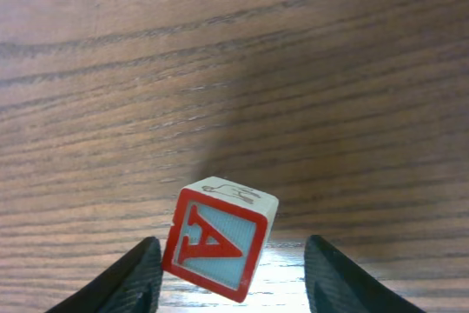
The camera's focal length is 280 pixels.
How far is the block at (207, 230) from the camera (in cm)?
8.6
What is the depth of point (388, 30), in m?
0.10
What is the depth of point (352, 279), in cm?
6.6
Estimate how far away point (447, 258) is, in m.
0.10
